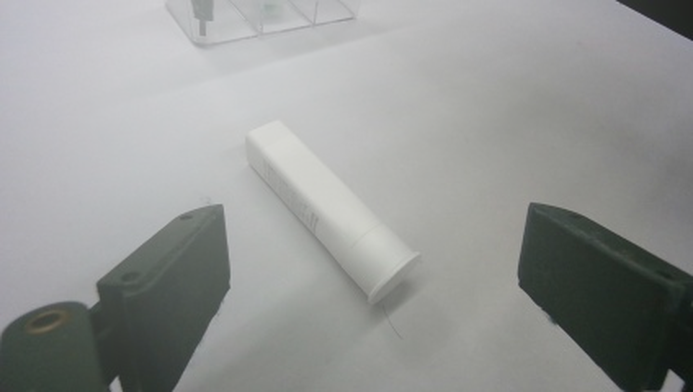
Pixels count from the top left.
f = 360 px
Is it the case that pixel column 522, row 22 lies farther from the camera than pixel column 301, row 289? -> Yes.
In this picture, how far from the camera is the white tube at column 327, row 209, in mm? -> 136 mm.
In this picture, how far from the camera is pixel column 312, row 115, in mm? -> 197 mm.
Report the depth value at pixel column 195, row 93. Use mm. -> 189 mm.
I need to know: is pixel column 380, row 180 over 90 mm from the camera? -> Yes.
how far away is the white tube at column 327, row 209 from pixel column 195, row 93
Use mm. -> 109 mm.
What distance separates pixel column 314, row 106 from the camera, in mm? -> 201 mm.
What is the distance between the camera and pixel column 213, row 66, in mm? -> 207 mm.
